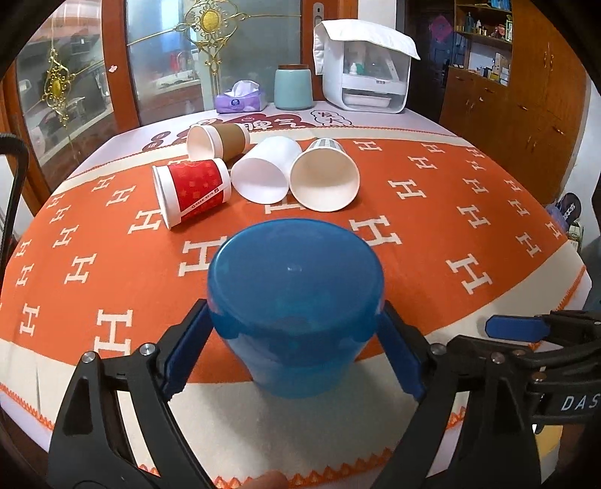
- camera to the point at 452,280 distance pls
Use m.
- 0.186 m.
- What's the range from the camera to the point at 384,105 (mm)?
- 613 mm.
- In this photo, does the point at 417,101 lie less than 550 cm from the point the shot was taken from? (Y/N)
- Y.
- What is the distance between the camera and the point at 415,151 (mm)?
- 402 mm.
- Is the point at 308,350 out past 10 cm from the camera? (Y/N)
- N.
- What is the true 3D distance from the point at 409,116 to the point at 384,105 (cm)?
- 11.3 cm.
